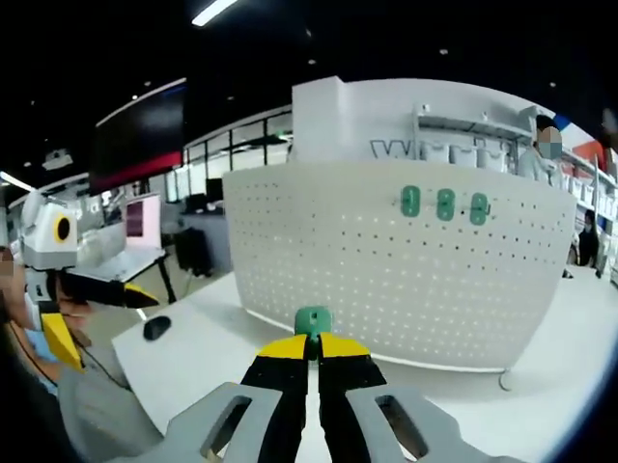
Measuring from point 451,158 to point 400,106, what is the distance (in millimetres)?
1114

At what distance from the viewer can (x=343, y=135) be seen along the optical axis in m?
2.462

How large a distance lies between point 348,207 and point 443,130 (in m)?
2.570

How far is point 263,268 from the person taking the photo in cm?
44.1

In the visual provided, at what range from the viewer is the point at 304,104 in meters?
2.492

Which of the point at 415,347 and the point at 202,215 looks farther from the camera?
the point at 202,215

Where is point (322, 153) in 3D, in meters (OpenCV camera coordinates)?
(0.123, -1.160, 2.612)

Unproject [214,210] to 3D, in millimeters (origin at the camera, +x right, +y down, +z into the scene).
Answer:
(-1358, -395, 2593)

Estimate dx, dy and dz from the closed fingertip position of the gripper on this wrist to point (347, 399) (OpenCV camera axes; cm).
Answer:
(-0.1, -0.5, -7.9)

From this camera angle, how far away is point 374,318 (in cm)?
33.9

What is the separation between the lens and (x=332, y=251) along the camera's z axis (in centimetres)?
34.3

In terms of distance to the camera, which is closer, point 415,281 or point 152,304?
point 152,304

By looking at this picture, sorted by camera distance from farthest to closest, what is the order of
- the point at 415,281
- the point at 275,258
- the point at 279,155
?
the point at 279,155 → the point at 275,258 → the point at 415,281

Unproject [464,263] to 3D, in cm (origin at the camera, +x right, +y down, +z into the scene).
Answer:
(22.3, 3.6, 23.9)

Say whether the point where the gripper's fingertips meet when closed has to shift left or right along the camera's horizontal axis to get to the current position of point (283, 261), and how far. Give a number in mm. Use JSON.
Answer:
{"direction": "left", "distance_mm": 70}

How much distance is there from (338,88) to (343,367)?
10.003ft

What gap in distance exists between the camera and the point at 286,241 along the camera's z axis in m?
0.386

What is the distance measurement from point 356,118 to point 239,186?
2.688m

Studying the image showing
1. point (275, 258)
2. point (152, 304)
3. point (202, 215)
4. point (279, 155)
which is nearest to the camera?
point (152, 304)

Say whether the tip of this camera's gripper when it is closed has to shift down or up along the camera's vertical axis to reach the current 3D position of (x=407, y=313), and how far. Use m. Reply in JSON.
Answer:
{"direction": "down", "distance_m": 0.072}

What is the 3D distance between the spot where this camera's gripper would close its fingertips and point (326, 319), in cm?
0.3

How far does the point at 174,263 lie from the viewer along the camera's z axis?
273.9cm

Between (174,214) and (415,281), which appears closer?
(415,281)

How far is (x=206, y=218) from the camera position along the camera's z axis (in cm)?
238.3

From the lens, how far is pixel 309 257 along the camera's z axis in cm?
37.0

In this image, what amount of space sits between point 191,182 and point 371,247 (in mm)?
5972

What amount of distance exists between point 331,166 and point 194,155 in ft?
20.022
